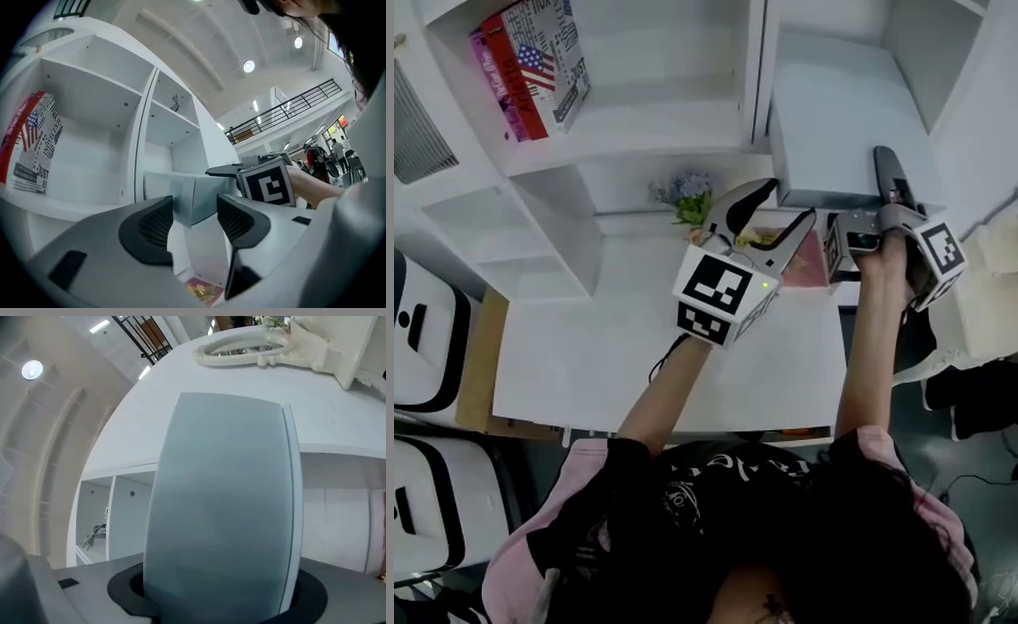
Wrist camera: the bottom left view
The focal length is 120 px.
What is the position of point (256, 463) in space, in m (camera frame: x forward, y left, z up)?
(0.065, -0.036, 0.005)

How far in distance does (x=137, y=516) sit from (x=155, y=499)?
1.055 feet

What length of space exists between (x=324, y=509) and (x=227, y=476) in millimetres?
422

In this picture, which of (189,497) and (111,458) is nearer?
(189,497)

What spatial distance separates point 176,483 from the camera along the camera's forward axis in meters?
0.069

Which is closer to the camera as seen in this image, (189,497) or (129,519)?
(189,497)

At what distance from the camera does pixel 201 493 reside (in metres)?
0.065

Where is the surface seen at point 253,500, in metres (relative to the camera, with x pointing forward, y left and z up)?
(0.058, -0.032, -0.016)

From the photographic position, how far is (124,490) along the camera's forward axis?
1.020ft

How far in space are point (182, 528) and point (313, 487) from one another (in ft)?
1.349

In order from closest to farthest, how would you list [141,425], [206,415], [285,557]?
[285,557] < [206,415] < [141,425]

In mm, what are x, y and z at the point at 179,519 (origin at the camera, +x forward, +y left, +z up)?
(61, 8, -26)

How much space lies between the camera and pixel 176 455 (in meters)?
0.075

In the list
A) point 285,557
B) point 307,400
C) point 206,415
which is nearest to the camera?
point 285,557

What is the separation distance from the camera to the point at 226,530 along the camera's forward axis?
0.180 ft

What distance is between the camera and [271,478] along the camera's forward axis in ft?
0.197

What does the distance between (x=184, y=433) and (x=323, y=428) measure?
0.530 meters

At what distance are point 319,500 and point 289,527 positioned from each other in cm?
38.8

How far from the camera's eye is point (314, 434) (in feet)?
0.985

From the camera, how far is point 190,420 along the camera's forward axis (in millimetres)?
83

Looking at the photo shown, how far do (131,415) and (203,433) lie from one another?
3.535 ft

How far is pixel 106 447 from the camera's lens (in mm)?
976

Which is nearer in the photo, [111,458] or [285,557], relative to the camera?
[285,557]
